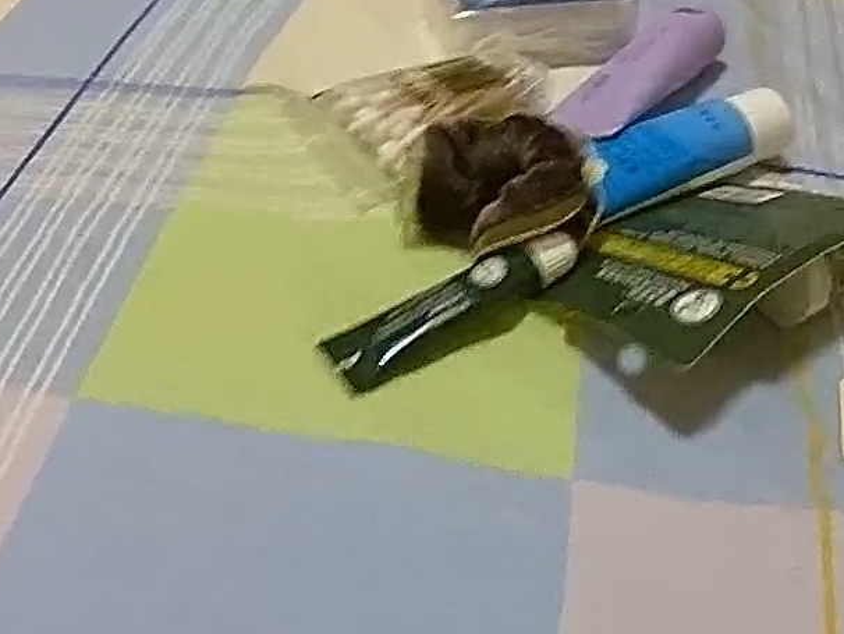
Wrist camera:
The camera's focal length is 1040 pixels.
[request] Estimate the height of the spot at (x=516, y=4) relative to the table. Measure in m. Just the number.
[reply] 0.026
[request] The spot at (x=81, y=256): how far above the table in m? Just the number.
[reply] 0.000
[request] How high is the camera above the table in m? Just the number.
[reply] 0.223
